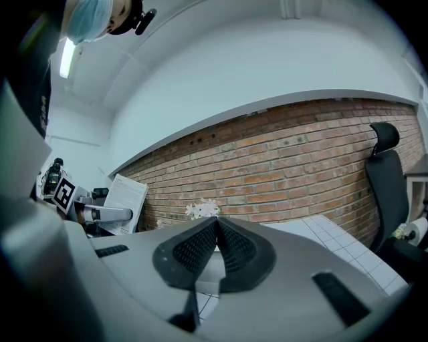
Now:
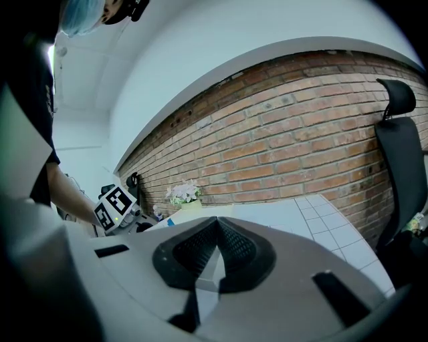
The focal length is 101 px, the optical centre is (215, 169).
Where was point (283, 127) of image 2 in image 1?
[296, 161]
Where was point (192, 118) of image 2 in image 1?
[215, 141]
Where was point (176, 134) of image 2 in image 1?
[196, 152]
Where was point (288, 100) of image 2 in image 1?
[302, 140]
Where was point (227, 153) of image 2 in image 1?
[247, 178]
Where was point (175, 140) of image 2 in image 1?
[193, 158]
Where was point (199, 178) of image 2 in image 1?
[216, 197]
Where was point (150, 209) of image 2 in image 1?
[149, 222]
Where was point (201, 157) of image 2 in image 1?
[221, 178]
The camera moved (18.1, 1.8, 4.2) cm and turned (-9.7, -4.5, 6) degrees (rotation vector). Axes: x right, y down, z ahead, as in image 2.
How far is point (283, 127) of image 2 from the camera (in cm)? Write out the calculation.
Match in image 1: (296, 161)
Lens distortion: too large to triangulate
Estimated depth ≈ 38.5 cm
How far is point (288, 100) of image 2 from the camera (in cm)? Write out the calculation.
Match in image 1: (302, 140)
Lens distortion: too large to triangulate
Estimated depth ≈ 34.9 cm
